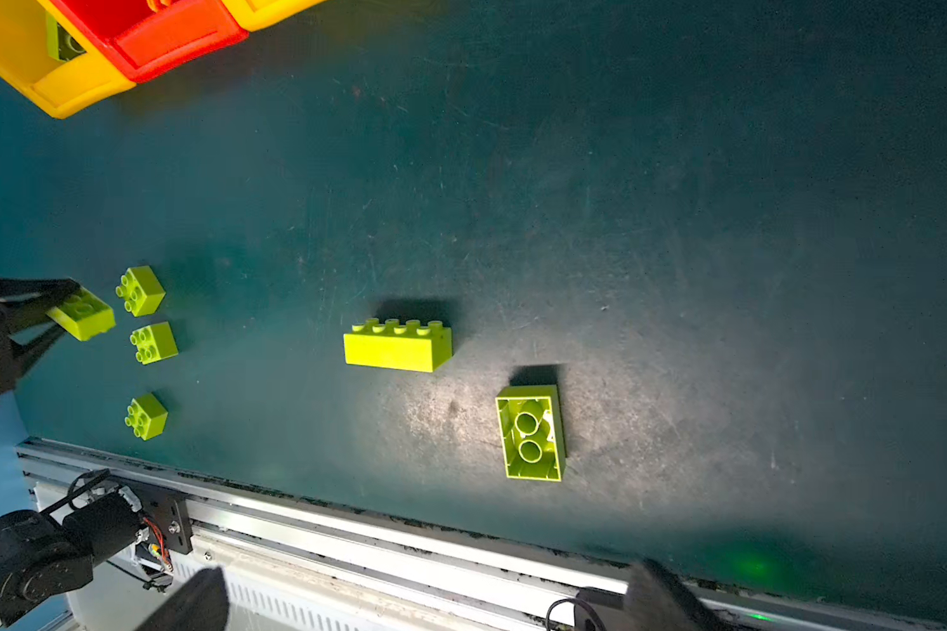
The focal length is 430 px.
Input: Seen from the camera, which direction should I sweep my arm to get from the lime green lego @ (529, 404) over to the small lime brick @ (139, 288): left or right?
Output: left
Input: Suppose the lime green lego @ (529, 404) and the small lime brick @ (139, 288) were shifted, keeping their distances from the camera, so it looked straight through both. Which would be in front, the small lime brick @ (139, 288) or the lime green lego @ (529, 404)?
Output: the lime green lego
Input: After the wrist spins the camera half a turn around its viewing axis, where would the small lime brick @ (139, 288) be relative to the lime green lego @ (529, 404): left or right?
Output: right
